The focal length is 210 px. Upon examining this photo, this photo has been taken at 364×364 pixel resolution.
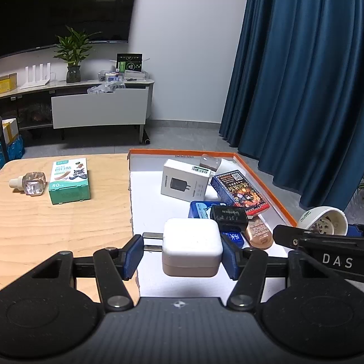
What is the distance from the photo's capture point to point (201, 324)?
48mm

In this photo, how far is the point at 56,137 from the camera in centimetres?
137.8

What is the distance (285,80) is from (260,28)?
1.647ft

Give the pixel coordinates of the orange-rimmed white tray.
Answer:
[154,201]

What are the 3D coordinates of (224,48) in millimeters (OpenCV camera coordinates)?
(351, -1124, 1489)

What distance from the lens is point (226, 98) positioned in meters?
1.774

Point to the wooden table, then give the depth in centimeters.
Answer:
(28,224), 25.0 centimeters

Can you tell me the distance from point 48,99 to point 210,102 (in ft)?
4.334

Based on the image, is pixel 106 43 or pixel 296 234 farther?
pixel 106 43

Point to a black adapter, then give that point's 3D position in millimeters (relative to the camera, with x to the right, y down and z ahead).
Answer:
(228, 217), at (58, 43, 252)

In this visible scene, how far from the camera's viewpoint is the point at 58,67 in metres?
1.220

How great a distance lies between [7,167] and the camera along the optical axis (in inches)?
14.30

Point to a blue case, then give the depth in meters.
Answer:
[201,210], 0.286 meters

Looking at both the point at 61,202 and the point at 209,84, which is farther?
the point at 209,84

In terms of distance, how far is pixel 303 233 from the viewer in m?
0.137

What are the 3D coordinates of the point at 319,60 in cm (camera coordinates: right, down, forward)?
(72.7, -66.1, 79.8)

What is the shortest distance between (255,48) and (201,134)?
0.861 meters

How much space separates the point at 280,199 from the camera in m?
1.109

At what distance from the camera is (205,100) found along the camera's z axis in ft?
5.735

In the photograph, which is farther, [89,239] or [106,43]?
[106,43]

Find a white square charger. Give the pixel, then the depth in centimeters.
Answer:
(192, 246), 12.6 centimeters

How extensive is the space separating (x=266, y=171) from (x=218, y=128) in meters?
0.763

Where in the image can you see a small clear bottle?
[30,183]
